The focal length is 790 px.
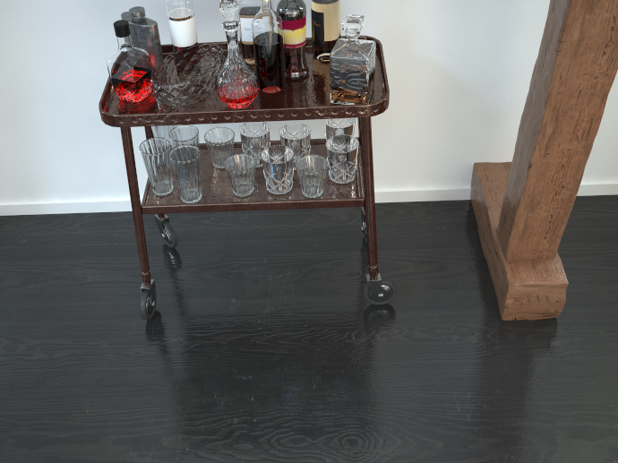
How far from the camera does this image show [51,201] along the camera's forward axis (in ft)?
9.56

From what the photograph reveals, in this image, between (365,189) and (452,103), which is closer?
(365,189)

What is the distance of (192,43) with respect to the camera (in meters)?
2.20

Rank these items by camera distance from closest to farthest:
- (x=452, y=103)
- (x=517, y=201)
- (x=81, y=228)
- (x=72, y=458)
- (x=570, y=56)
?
(x=570, y=56)
(x=72, y=458)
(x=517, y=201)
(x=452, y=103)
(x=81, y=228)

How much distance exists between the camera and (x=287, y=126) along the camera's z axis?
238cm

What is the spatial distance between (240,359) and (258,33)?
941mm

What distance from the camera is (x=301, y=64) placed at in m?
2.18

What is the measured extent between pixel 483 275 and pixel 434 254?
7.0 inches

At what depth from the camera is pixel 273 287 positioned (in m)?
2.59

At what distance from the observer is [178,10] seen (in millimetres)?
2131

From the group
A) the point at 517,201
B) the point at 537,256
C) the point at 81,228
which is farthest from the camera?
the point at 81,228

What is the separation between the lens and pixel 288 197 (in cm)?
230

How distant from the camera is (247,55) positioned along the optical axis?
7.39 feet

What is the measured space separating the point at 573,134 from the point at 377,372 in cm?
84

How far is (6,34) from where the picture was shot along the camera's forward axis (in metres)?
2.50

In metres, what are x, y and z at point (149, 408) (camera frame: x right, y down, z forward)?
(-0.45, 0.50, 2.22)

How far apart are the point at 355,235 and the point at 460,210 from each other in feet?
1.31

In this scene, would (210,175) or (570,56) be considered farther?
(210,175)

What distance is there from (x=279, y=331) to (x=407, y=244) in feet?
1.92

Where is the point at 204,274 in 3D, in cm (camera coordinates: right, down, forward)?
(-35, 14, 265)

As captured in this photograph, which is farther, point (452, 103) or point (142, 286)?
point (452, 103)

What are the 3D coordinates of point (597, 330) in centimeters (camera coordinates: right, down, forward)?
(86, 30, 240)

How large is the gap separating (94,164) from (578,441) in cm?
182
